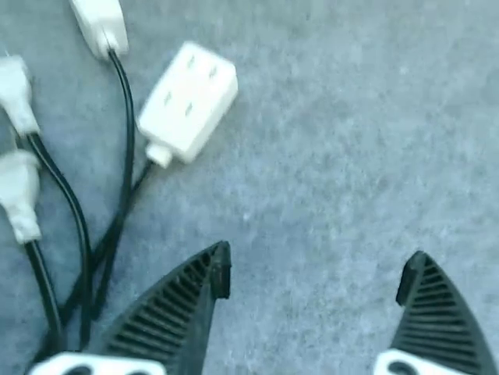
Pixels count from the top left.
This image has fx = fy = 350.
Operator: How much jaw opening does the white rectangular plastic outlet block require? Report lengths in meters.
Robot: 0.033 meters
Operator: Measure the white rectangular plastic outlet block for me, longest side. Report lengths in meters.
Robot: 0.058 meters
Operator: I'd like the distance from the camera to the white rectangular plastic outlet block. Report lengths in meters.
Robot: 0.161 meters
